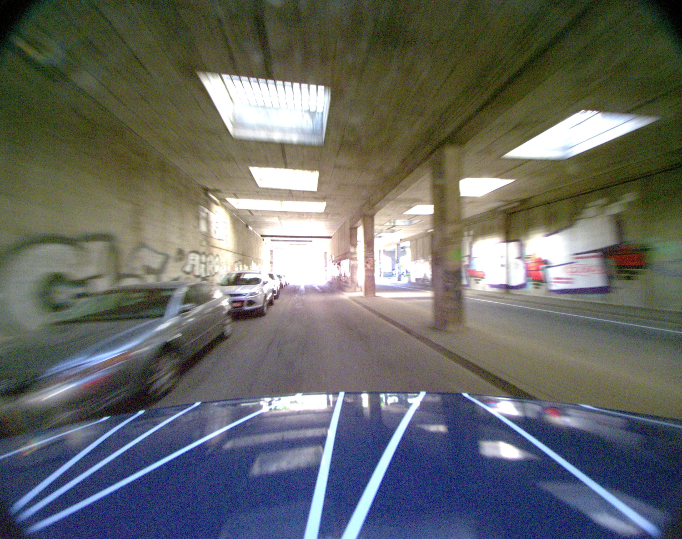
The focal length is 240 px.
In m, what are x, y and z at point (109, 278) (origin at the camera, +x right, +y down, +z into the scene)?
(-4.98, 0.14, 5.13)

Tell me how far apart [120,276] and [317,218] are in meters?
10.7

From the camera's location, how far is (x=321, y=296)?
15144mm

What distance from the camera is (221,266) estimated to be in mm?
12047

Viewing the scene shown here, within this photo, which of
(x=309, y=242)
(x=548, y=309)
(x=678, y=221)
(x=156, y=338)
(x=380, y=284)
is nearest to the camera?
(x=156, y=338)

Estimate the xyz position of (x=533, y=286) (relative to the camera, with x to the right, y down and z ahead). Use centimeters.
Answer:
(966, 72, 1211)

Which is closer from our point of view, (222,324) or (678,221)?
(222,324)

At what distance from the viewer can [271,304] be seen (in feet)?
35.8

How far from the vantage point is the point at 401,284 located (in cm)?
2540

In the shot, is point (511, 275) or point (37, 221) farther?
point (511, 275)

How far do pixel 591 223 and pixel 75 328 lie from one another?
1527 cm

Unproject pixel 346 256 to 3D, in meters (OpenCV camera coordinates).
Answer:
(0.31, -1.12, 17.25)

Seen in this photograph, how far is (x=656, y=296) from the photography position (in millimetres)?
7918

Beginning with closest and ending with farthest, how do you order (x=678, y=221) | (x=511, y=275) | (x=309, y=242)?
1. (x=678, y=221)
2. (x=511, y=275)
3. (x=309, y=242)

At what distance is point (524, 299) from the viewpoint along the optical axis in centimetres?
1197

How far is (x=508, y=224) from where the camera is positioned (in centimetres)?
1347

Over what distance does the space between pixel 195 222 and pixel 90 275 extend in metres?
5.04

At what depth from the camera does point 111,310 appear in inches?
161

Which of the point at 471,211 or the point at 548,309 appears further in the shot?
the point at 471,211

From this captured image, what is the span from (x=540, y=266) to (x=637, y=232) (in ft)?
12.1

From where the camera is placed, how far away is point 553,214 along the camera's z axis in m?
11.1

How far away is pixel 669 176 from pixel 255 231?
74.0ft

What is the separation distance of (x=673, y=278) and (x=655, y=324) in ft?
6.27
